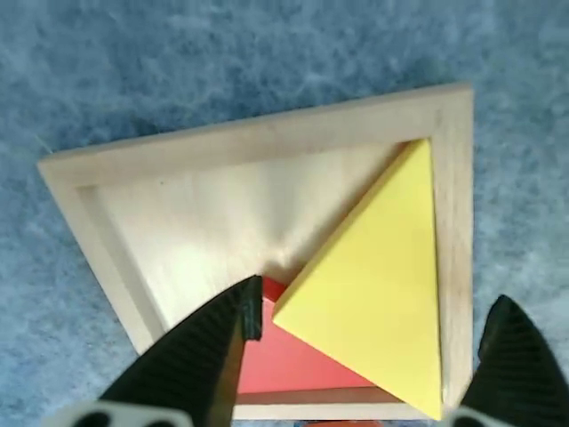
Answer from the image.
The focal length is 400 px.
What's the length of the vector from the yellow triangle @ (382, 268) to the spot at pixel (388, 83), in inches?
2.0 inches.
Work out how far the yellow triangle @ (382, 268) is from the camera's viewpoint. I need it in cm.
11.7 centimeters.
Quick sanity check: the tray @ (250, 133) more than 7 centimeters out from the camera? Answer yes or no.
Yes.
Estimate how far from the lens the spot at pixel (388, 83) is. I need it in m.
0.101 meters.
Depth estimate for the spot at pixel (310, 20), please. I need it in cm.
9.7 centimeters.
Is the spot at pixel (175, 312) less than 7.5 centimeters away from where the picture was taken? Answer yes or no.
No.
